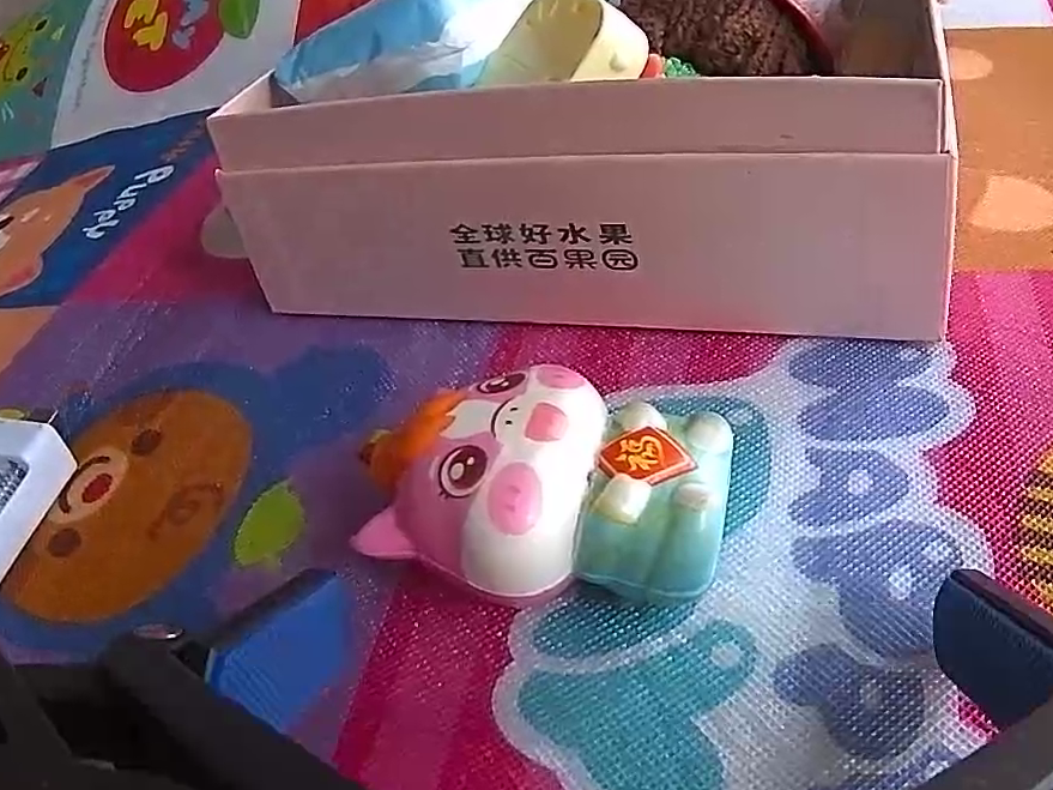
Operator: Compared to the pink cardboard box @ <743, 205>, is the figurine keychain down or up on screen?
Robot: down
Operator: Looking at this image, is the figurine keychain narrow enough for a gripper whose fingers open to 8.3 cm? True or false?
Robot: true
Operator: Horizontal position check: is the figurine keychain right or left of the pink cardboard box @ <743, 205> in the image?
Robot: left
